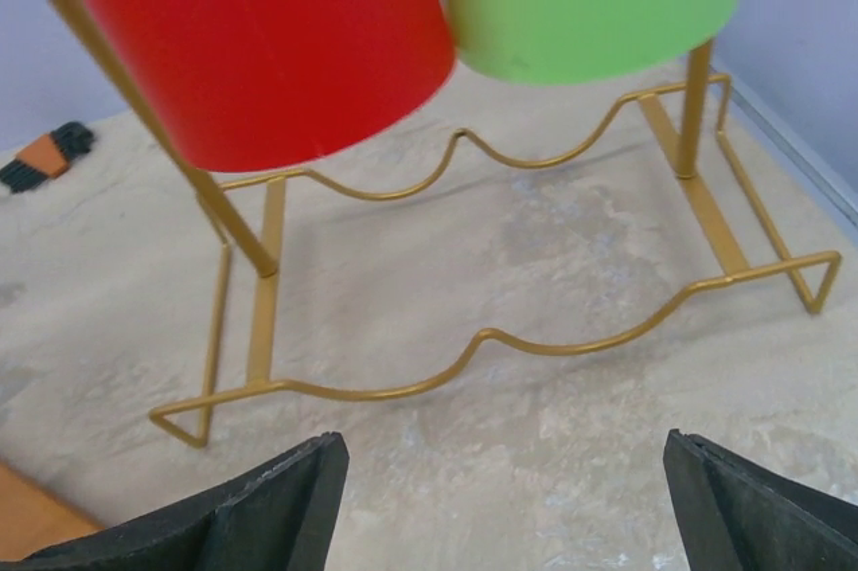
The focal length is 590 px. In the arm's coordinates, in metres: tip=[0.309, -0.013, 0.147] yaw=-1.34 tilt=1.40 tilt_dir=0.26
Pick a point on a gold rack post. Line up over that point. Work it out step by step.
Gold rack post: at (258, 247)
Where the gripper would land: (560, 553)
Gap right in the picture ≈ -0.141 m
Gap up in the picture ≈ 0.141 m
Picture right, in the arm's axes = (cos(yaw), sin(yaw)) = (cos(-1.34), sin(-1.34)) = (0.229, -0.973)
Picture up, in the arm's axes = (-sin(yaw), cos(yaw)) = (0.973, 0.229)
Move = gap right × picture right + gap up × picture up = -0.141 × (0.229, -0.973) + 0.141 × (0.973, 0.229) = (0.105, 0.169) m
Target = tip + move = (0.309, -0.013) + (0.105, 0.169) = (0.414, 0.156) m
Distance to move = √(0.105² + 0.169²) = 0.199 m
Lined up before moving (within 0.02 m)? 0.199 ≥ 0.02, so no
